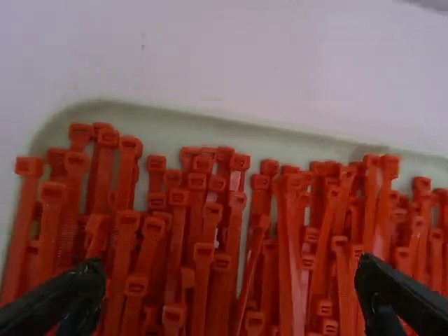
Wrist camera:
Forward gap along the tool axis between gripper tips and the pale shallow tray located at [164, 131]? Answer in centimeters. The pale shallow tray located at [164, 131]: 6.7 cm.
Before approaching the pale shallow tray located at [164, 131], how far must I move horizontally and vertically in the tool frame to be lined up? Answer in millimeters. Move the gripper 35 mm to the left and 28 mm up.
